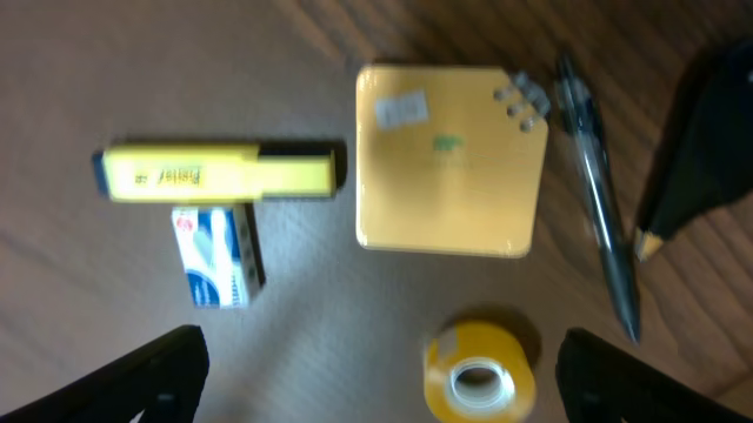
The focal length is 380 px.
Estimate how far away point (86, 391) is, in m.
0.062
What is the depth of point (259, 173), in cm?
17.1
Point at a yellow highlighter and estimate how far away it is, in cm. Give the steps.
Position in the image: (215, 174)
Edge pixels: (213, 203), (214, 145)
Size in the image = sqrt((214 - 213)**2 + (203 - 145)**2) = 58 px
Physical size ~ 2.7 cm
Distance = focal length * physical size / size in the image = 380 * 2.7 / 58 = 17.7 cm
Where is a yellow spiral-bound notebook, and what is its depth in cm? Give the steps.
Position in the image: (451, 125)
Edge pixels: (357, 155), (541, 164)
Size in the image = sqrt((541 - 357)**2 + (164 - 155)**2) = 184 px
Physical size ~ 7.9 cm
Distance = focal length * physical size / size in the image = 380 * 7.9 / 184 = 16.3 cm
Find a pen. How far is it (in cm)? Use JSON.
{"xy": [581, 121], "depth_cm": 15.9}
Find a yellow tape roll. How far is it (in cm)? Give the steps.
Position in the image: (479, 387)
Edge pixels: (425, 371), (531, 371)
Size in the image = 531 - 425 = 106 px
Physical size ~ 5.2 cm
Distance = focal length * physical size / size in the image = 380 * 5.2 / 106 = 18.6 cm
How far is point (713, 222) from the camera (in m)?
0.175
